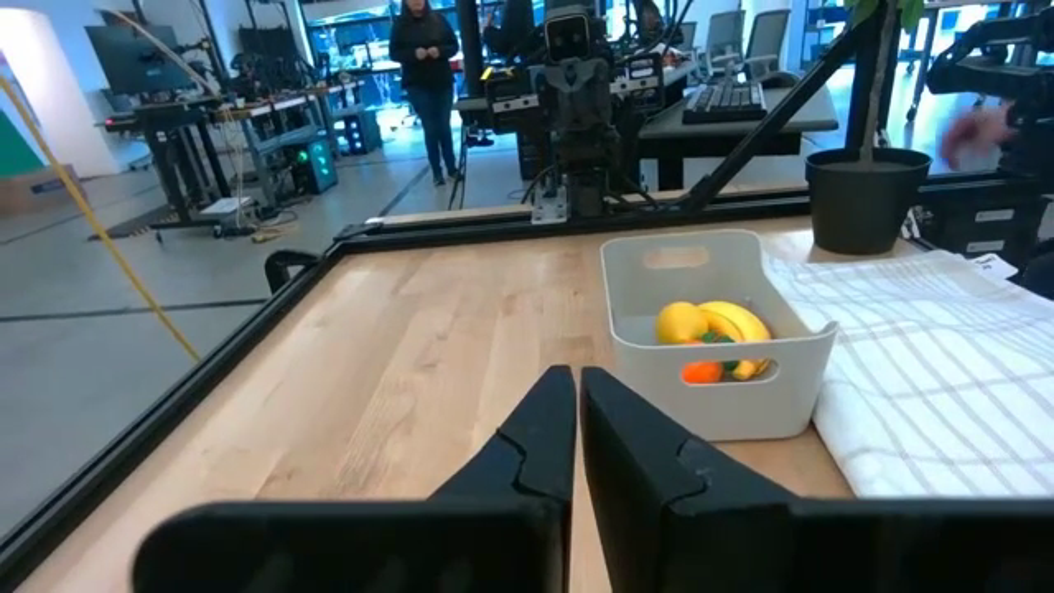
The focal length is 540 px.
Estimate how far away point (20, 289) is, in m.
3.757
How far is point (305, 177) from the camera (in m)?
5.289
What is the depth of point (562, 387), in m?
0.094
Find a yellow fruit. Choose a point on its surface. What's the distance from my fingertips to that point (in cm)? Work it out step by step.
Where the fingertips would meet: pixel (580, 395), depth ≈ 11.0 cm
Yellow fruit: pixel (679, 322), depth ≈ 43.6 cm
Ahead = object depth - fingertip depth = 43.6 - 11.0 = 32.6 cm
Right of the fingertips ≈ 11.1 cm
Down from the fingertips ≈ -0.3 cm
Total distance = sqrt(ahead^2 + right^2 + down^2) = sqrt(32.6^2 + 11.1^2 + (-0.3)^2) = 34.4 cm
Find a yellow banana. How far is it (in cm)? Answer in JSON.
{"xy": [745, 328], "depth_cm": 42.1}
